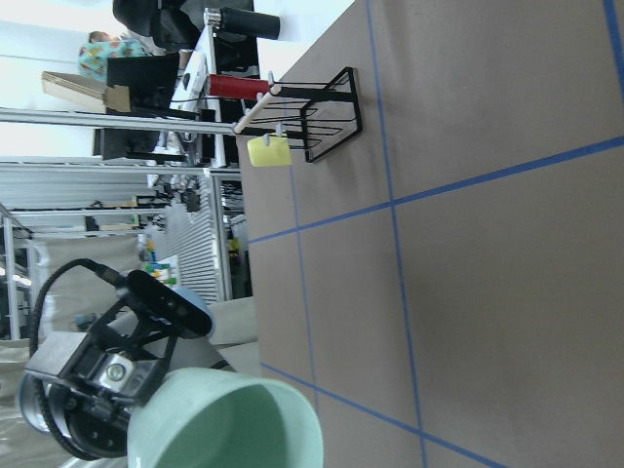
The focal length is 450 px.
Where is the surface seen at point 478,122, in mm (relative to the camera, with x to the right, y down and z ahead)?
(227, -151, 616)

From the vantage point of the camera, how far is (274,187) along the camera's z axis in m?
1.270

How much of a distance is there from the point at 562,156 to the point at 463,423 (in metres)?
0.410

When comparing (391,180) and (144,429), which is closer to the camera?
(144,429)

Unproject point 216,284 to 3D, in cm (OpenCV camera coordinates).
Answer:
(-44.0, 23.9, 207.7)

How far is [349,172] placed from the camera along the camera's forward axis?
36.01 inches

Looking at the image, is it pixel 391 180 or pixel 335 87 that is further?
pixel 335 87

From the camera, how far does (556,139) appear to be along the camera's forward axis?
51.7cm

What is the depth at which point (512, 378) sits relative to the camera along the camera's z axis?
0.589m

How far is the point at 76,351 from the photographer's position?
0.249 m

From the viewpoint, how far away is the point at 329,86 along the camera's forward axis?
949 millimetres

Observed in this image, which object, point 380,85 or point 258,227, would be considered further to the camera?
point 258,227

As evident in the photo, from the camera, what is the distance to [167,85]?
87.56 inches

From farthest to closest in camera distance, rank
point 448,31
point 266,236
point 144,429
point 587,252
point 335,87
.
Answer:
point 266,236, point 335,87, point 448,31, point 587,252, point 144,429

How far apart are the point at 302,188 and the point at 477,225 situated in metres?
0.556

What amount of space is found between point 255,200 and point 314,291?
1.452ft

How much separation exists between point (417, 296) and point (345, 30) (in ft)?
1.785

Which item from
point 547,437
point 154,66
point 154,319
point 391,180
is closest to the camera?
point 154,319

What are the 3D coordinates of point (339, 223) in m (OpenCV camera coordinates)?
(0.059, -0.019, 0.963)

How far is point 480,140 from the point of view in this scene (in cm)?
61.4

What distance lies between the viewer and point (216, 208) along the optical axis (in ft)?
6.869

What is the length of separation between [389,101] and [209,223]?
146.1cm

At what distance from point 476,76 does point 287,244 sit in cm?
71.5
